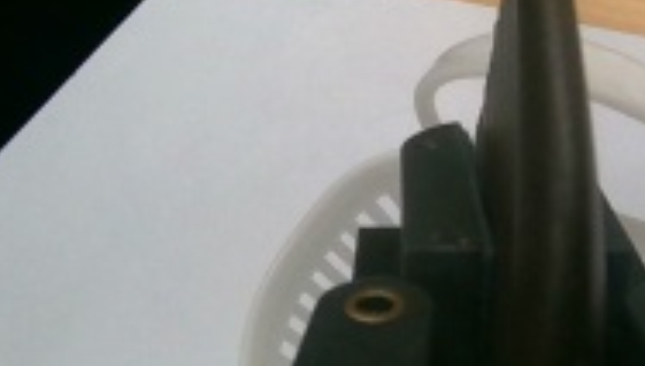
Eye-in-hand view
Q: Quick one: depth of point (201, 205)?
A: 38.0cm.
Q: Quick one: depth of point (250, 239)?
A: 34.9cm.
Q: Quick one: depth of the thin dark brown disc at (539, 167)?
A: 7.2cm.
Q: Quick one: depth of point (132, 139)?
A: 44.1cm.
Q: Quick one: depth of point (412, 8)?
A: 39.1cm.
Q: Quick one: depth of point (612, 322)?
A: 7.5cm.
